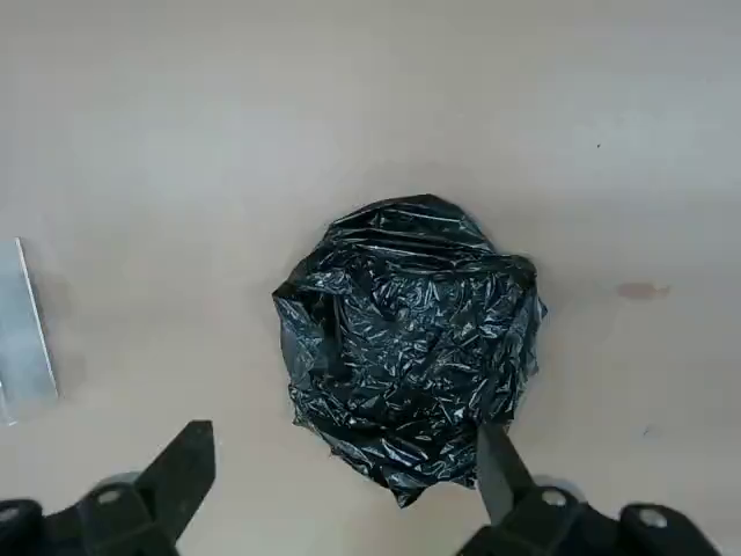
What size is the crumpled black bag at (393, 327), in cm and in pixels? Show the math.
Real size: about 33.3 cm
Edge pixels: (304, 258), (512, 420)
Apparent size = sqrt((512 - 304)^2 + (420 - 258)^2) = 264 px
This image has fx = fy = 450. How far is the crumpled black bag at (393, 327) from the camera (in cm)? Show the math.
Depth = focal length * real size / apparent size = 450 * 33.3 / 264 = 56.8 cm
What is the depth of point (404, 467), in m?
0.583
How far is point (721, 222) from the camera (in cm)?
55.7
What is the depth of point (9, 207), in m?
0.588
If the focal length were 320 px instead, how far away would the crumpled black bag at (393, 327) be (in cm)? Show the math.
Depth = focal length * real size / apparent size = 320 * 33.3 / 264 = 40.4 cm
